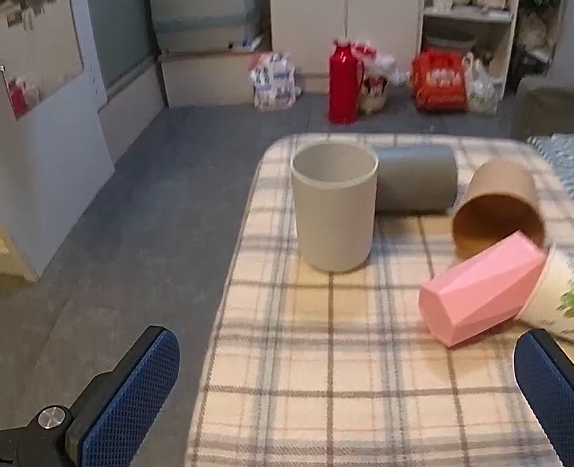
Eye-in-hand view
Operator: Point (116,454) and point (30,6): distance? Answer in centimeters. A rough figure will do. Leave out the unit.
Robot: 132
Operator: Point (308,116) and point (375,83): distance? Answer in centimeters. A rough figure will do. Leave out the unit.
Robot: 34
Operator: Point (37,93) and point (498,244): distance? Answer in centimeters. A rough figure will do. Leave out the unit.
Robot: 129
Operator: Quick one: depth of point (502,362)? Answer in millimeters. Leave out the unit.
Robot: 280
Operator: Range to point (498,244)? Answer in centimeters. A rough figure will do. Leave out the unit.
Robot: 30
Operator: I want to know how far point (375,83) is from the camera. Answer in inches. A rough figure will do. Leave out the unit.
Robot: 65
